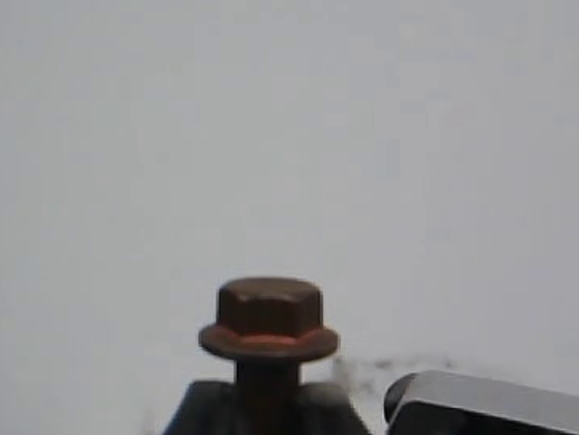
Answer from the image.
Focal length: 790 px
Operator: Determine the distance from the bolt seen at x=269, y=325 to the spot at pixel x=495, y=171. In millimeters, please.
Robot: 550 mm
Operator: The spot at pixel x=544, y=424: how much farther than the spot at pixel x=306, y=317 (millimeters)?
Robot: 83 mm
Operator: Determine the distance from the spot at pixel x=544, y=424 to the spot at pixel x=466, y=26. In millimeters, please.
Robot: 484 mm
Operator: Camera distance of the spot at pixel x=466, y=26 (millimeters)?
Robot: 627 mm
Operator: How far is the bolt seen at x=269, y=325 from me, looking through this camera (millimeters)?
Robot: 108 mm
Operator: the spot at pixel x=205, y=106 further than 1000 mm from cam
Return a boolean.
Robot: False
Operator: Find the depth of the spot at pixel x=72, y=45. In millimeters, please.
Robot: 766 mm
